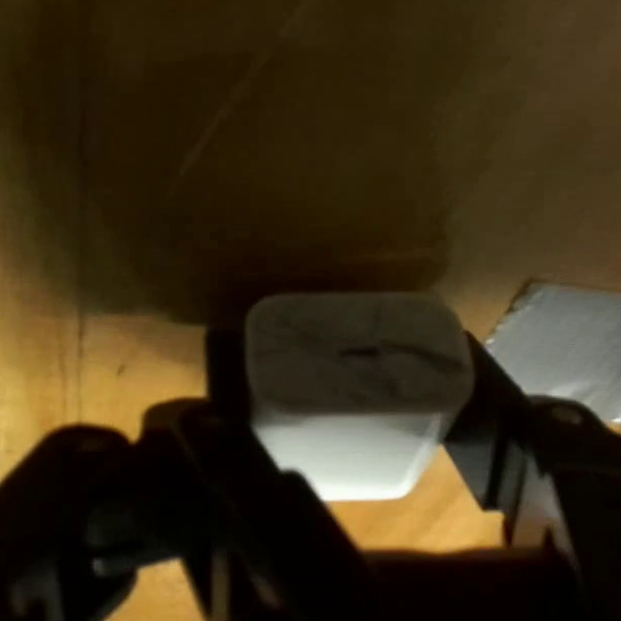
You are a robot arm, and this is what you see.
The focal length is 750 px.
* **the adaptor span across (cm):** 3.9
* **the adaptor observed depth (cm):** 13.6
